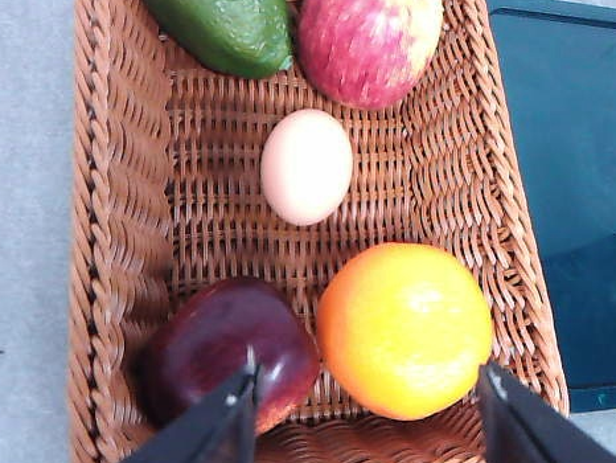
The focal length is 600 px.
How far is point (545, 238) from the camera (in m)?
0.365
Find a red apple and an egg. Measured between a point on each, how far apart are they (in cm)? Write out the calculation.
Red apple: pixel (372, 25), depth ≈ 27.7 cm
Egg: pixel (308, 164), depth ≈ 27.6 cm
Offset across the image ≈ 7.0 cm
Depth offset = 27.7 - 27.6 = 0.1 cm
Distance = √(offset across the image² + depth offset²) = √(7.0² + 0.1²) = 7.0 cm
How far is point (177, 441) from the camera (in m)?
0.093
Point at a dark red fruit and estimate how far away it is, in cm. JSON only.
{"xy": [225, 347], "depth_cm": 21.9}
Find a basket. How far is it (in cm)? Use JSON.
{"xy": [110, 253], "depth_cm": 22.6}
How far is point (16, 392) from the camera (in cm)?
25.7
